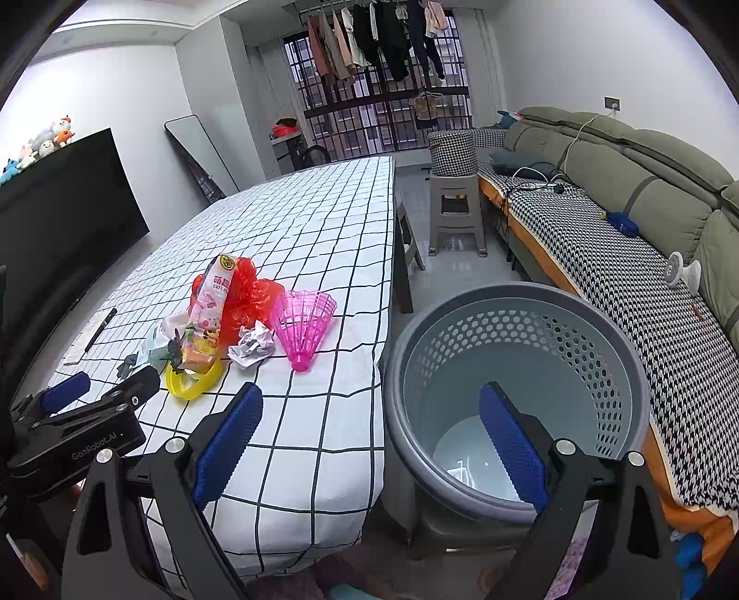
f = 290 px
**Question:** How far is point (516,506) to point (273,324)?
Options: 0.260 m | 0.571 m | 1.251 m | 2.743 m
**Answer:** 0.260 m

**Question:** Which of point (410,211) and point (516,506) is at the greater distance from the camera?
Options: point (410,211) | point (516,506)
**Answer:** point (410,211)

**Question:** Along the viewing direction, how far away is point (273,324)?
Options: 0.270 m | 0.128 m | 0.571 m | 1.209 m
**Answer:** 0.270 m

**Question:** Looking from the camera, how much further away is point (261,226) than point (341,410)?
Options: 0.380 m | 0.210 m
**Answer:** 0.380 m

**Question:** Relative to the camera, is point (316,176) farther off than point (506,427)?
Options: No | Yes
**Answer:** Yes

